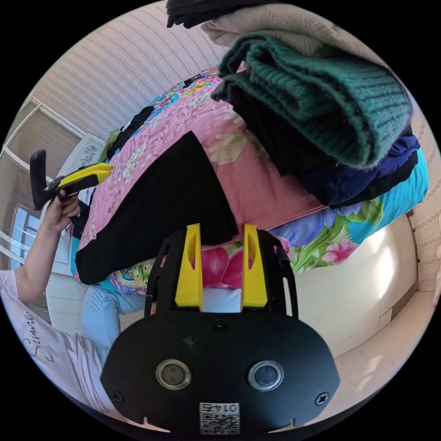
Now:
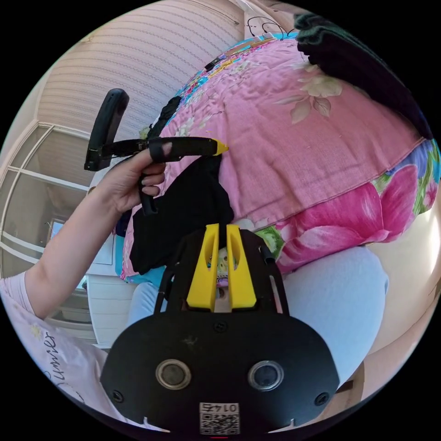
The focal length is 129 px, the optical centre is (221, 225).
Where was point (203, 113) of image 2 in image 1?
[153, 145]
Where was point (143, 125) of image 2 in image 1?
[116, 124]
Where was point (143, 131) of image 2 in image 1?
[114, 132]
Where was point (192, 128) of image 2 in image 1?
[141, 158]
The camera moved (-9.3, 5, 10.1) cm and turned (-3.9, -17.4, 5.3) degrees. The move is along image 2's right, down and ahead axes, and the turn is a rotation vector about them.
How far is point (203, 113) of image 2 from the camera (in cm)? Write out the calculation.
Same point in image 1: (153, 145)
Lens distortion: too large to triangulate
Depth by eye ≈ 29.4 cm
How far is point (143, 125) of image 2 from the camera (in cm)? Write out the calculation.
Same point in image 1: (116, 124)
Lens distortion: too large to triangulate
Depth by eye ≈ 125.4 cm
